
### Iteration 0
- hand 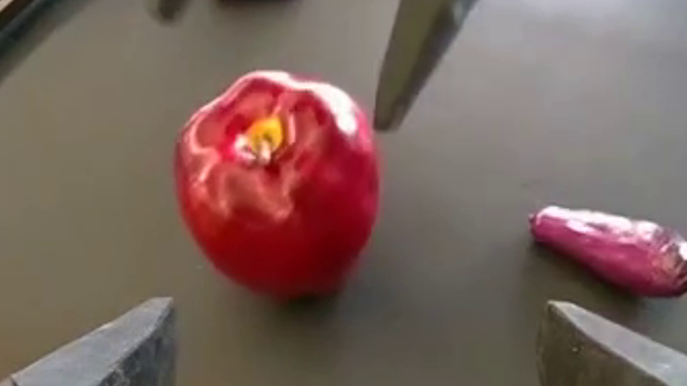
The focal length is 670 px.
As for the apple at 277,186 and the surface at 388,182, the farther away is the surface at 388,182.
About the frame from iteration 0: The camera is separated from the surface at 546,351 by 108 millimeters.

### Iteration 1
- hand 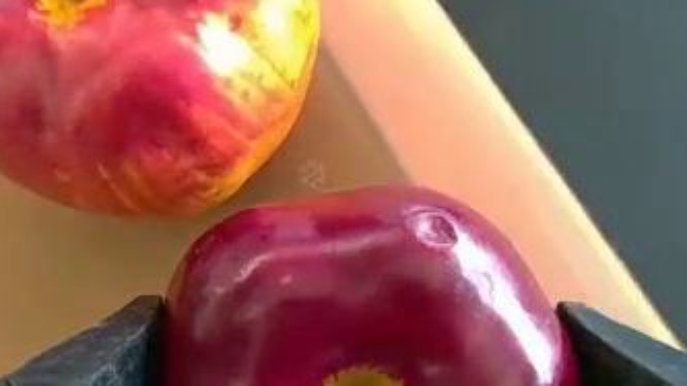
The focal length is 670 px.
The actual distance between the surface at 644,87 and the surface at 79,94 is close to 157 millimeters.
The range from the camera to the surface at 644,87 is 197 millimeters.
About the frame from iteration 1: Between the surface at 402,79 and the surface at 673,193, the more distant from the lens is the surface at 673,193.
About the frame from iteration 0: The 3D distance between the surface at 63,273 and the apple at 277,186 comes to 134 millimeters.
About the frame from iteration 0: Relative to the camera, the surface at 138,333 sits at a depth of 93 millimeters.
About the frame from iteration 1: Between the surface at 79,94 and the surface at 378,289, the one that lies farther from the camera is the surface at 79,94.
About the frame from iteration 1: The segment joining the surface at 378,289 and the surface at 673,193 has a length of 133 millimeters.
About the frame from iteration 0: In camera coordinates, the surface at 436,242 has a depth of 276 millimeters.
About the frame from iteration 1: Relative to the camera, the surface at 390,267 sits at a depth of 89 millimeters.
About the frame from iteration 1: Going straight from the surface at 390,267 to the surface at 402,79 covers 57 millimeters.
